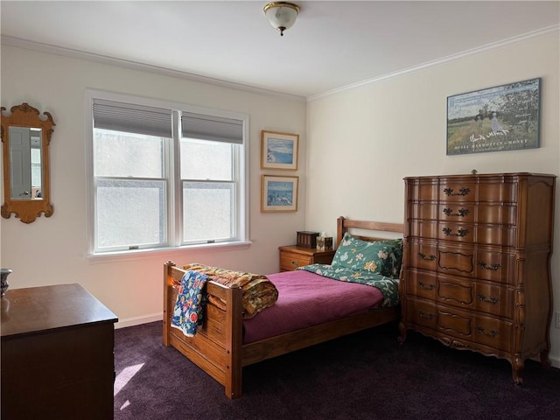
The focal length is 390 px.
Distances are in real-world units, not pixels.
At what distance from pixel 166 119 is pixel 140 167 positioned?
1.83ft

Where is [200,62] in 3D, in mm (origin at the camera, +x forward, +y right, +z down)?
(3713, -748, -1393)

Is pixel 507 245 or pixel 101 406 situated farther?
pixel 507 245

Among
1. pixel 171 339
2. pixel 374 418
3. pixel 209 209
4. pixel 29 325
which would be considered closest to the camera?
pixel 29 325

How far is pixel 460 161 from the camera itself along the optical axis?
3.54 m

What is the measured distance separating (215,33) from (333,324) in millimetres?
2440

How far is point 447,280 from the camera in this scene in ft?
10.2

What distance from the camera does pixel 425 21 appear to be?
2.82 m

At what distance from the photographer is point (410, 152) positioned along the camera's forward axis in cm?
396

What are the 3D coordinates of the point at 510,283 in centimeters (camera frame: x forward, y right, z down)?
(276, 162, 51)

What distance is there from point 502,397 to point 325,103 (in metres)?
3.54

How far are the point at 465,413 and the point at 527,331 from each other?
818 millimetres

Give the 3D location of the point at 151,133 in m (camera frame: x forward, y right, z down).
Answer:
(3.93, -1.28, -0.76)

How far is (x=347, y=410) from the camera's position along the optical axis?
7.86ft

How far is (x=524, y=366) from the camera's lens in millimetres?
2988

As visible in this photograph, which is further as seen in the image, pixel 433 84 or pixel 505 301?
pixel 433 84

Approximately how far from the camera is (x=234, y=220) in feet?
15.3

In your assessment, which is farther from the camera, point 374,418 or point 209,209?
point 209,209

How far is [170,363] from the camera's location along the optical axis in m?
3.02

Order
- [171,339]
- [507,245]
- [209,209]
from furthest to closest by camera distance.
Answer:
1. [209,209]
2. [171,339]
3. [507,245]

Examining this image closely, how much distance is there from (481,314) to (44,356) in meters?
2.78

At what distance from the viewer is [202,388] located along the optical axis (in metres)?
2.64

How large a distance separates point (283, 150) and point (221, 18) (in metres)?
2.25
